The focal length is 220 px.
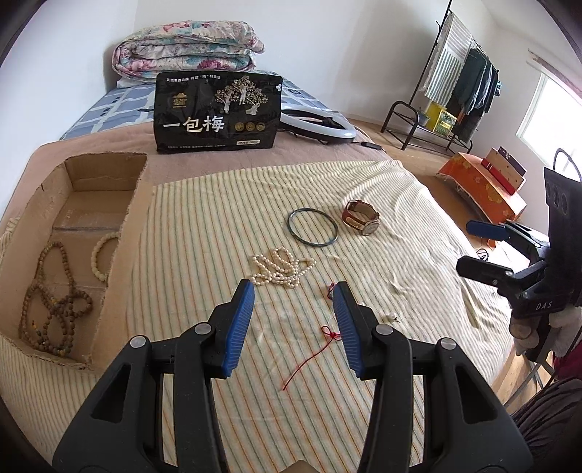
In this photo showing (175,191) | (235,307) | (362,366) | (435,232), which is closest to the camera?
(362,366)

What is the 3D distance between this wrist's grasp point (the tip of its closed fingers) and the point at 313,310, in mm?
105

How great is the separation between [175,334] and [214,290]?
0.061 meters

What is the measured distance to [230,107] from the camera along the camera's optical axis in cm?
35.1

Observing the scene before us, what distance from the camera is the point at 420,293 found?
0.268m

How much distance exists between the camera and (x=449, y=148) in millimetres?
2455

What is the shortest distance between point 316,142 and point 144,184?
0.402 metres

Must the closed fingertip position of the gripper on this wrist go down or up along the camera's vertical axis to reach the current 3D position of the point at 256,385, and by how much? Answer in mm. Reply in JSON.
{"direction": "down", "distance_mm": 100}

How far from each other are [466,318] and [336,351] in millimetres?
239

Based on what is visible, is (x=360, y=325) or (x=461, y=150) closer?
(x=360, y=325)

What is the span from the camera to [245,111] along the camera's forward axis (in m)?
0.364

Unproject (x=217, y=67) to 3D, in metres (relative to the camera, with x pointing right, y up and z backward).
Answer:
(-0.361, 0.779, -0.831)

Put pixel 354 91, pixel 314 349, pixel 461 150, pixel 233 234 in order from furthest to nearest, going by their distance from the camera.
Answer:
1. pixel 461 150
2. pixel 354 91
3. pixel 233 234
4. pixel 314 349

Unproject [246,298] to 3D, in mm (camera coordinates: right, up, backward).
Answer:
(-22, -33, -100)

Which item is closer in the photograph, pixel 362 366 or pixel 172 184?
pixel 362 366

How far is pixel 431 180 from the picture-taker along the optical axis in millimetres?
1440

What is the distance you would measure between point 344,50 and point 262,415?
2.043m

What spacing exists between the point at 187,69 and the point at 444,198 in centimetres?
172.2

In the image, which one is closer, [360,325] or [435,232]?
[360,325]

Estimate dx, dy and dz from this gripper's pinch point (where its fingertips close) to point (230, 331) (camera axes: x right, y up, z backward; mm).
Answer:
(-23, -4, 55)

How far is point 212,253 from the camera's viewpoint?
0.776 ft

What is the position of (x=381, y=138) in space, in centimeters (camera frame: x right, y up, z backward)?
(77.9, 79.6, -173.9)

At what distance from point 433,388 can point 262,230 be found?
248 millimetres

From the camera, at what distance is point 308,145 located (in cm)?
48.1

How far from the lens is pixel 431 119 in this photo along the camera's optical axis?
1684 millimetres

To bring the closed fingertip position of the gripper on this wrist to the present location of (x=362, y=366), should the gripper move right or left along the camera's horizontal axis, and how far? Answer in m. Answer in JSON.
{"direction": "right", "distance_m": 0.024}

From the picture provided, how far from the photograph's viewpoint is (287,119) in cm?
48.3
